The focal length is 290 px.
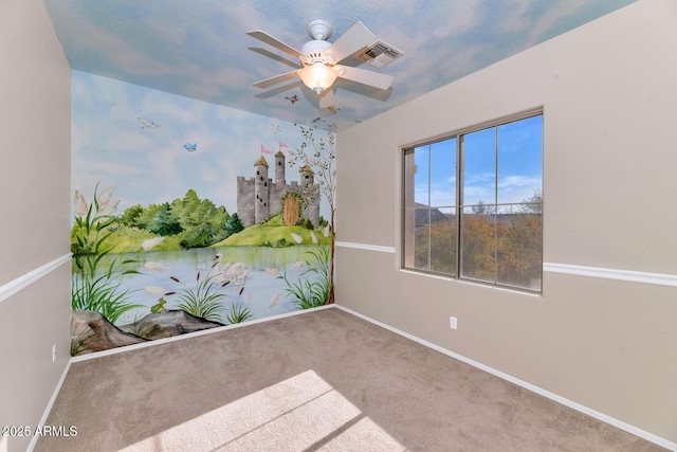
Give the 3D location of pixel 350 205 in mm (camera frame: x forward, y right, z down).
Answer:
(4207, 179, -296)

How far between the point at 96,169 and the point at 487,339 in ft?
13.1

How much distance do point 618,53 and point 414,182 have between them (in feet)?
6.24

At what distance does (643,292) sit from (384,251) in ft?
7.49

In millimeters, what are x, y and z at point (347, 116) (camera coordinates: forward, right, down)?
(3756, 118, -1432)

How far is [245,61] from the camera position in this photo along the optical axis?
2465 millimetres

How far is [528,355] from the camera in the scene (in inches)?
89.3

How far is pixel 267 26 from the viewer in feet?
6.63

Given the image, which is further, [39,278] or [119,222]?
[119,222]

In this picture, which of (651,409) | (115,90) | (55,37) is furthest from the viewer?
(115,90)

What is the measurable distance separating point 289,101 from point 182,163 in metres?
1.40

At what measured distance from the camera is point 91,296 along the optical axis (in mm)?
2771

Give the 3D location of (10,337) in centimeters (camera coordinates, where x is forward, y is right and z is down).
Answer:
(140, -160, 54)

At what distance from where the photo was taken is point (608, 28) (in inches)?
73.9

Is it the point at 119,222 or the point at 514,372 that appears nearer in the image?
the point at 514,372

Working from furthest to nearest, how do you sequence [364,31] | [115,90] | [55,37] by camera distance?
[115,90], [55,37], [364,31]

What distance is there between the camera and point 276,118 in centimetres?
384

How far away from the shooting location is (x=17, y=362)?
4.85ft

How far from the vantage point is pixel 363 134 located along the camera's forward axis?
3957 mm

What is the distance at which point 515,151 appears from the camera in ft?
8.14

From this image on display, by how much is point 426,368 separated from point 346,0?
2.88 metres

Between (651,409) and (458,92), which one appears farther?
(458,92)

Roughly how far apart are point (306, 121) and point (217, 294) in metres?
2.53
